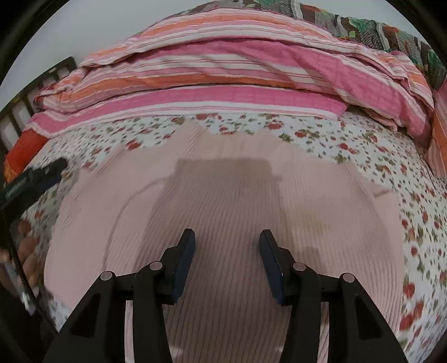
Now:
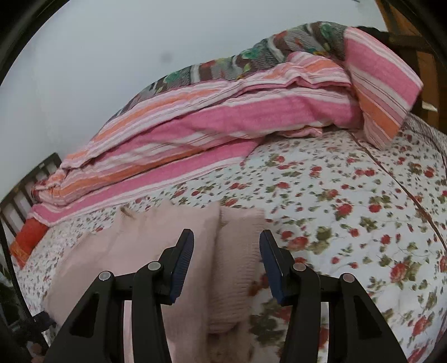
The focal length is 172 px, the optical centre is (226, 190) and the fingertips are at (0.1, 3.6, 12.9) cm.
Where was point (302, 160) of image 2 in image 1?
[392, 151]
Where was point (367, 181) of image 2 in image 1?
[432, 199]
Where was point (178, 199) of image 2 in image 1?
[276, 133]
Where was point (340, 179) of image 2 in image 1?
[419, 187]
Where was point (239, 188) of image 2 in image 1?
[350, 151]
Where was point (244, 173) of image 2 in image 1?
[346, 136]
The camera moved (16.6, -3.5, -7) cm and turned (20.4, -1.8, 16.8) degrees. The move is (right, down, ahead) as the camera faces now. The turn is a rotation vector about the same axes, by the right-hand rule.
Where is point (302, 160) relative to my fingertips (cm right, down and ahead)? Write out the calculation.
Match in image 1: (392, 151)
Lens distortion: too large to triangulate
Depth ≈ 30.7 cm
Right of the camera ≈ 14.7 cm
Down from the camera ≈ -5.7 cm
Offset = (right, down, depth) - fingertips = (14.7, -5.7, 30.7) - (0.1, 3.6, 12.9) = (14.6, -9.3, 17.8) cm
Between the fingers? no
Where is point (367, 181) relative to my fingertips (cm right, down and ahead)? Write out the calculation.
Match in image 1: (432, 199)
Lens distortion: too large to triangulate
Depth ≈ 19.6 cm
Right of the camera ≈ 21.2 cm
Down from the camera ≈ -1.3 cm
Offset = (right, down, depth) - fingertips = (21.2, -1.3, 19.6) - (0.1, 3.6, 12.9) = (21.1, -4.9, 6.7) cm
Between the fingers? no
